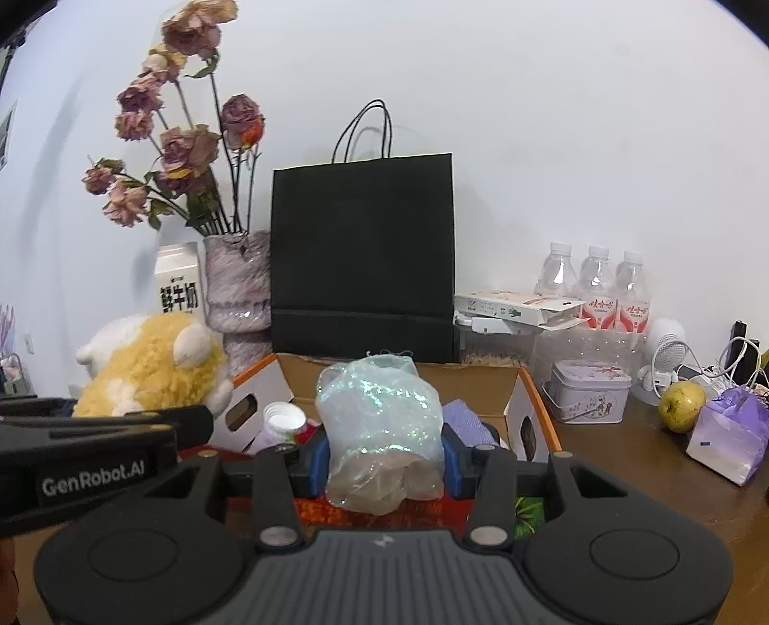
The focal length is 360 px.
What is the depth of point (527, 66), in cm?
39.3
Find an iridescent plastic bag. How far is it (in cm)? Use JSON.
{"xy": [379, 413], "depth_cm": 12.3}
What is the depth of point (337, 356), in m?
0.474
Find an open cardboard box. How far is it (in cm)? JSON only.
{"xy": [480, 375], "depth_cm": 41.9}
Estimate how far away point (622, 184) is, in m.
0.417
